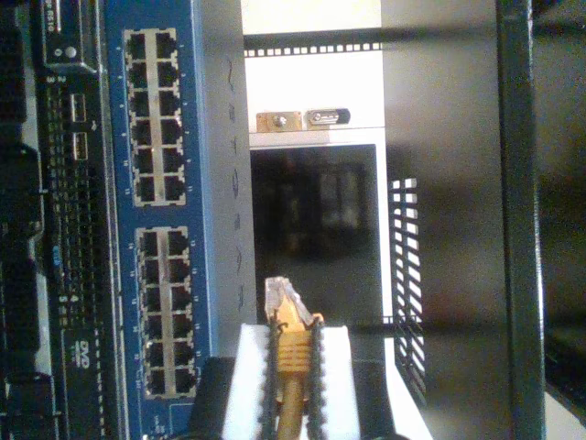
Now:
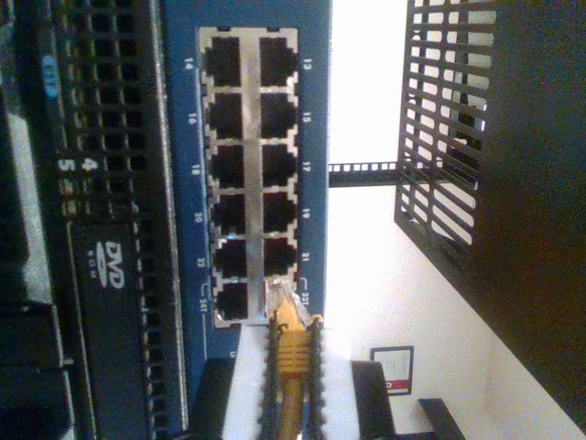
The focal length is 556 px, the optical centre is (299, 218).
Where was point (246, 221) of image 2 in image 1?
[163, 331]
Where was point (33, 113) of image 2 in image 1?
[47, 273]
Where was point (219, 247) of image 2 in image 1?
[147, 347]
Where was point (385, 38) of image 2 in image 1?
hidden
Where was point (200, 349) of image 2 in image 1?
[135, 413]
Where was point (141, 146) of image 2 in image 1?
[100, 288]
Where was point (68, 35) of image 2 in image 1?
[68, 236]
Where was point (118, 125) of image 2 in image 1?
[89, 278]
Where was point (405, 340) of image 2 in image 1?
out of view
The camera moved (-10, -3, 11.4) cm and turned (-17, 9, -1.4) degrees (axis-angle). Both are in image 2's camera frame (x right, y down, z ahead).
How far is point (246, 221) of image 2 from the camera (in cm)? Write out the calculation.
In image 1: (163, 331)
Lens distortion: small
With the camera's turn undone = (163, 331) rotated by (17, -9, 1.4) degrees = (67, 161)
Parallax in x = 67 - 246 = -179 px
Pixels from centre = 67 - 299 = -232 px
Depth = (focal length · move right - pixels from centre · move ahead) / parallax = (556 · (-10) - (-232) · 11.4) / (-179) = (-5560 - (-2644.8)) / (-179) = -2915.2 / (-179) = 16.3 cm
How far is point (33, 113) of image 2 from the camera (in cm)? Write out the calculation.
In image 1: (47, 273)
Lens distortion: small
With the camera's turn undone = (47, 273) rotated by (17, -9, 1.4) degrees = (-73, 95)
Parallax in x = -73 - 33 = -106 px
Pixels from centre = -73 - 299 = -372 px
Depth = (focal length · move right - pixels from centre · move ahead) / parallax = (556 · (-10) - (-372) · 11.4) / (-106) = (-5560 - (-4240.8)) / (-106) = -1319.2 / (-106) = 12.4 cm
